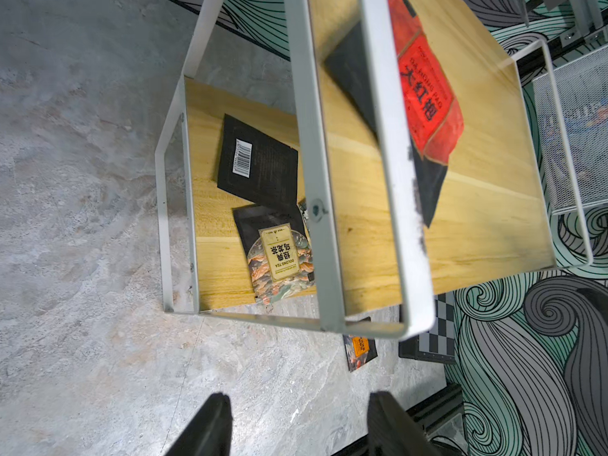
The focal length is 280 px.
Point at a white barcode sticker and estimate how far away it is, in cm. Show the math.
Pixel: (241, 167)
Endpoints: (240, 175), (244, 141)
Size in the image = √((244 - 240)² + (175 - 141)²) = 34 px
Actual size ≈ 3.4 cm
Depth = focal length · actual size / size in the image = 280 · 3.4 / 34 = 28.0 cm
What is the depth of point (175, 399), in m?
0.350
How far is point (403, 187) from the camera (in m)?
0.074
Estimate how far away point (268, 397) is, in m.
0.423
